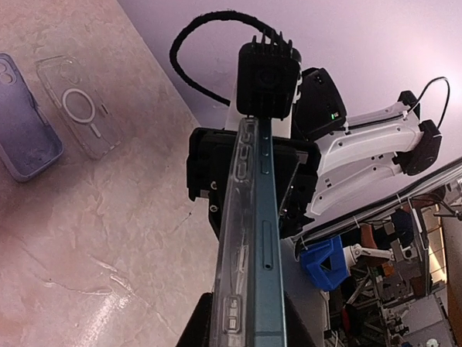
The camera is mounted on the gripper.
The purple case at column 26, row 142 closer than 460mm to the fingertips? Yes
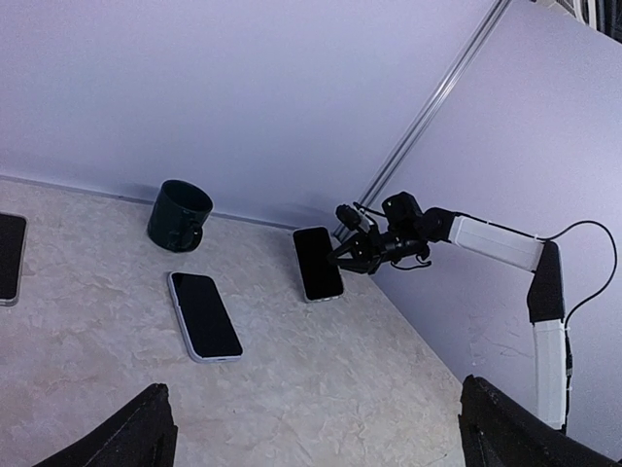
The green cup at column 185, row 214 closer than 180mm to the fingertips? No
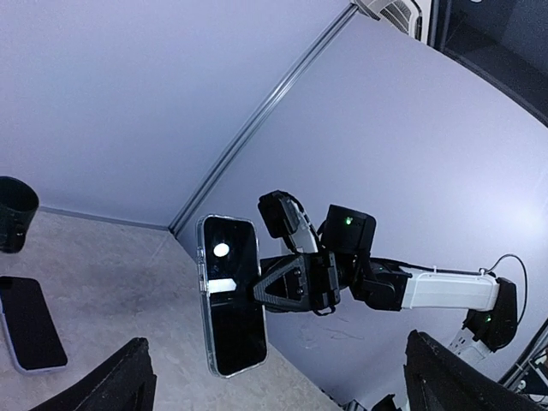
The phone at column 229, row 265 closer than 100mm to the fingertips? No
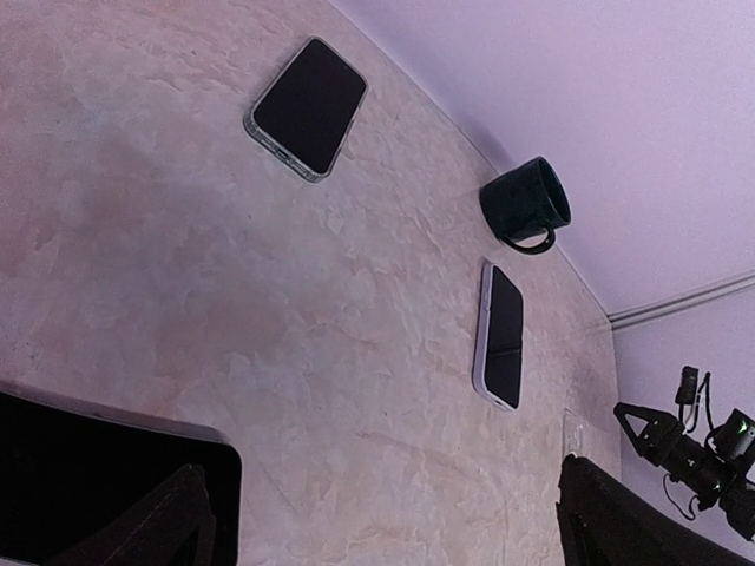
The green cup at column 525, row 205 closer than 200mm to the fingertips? No
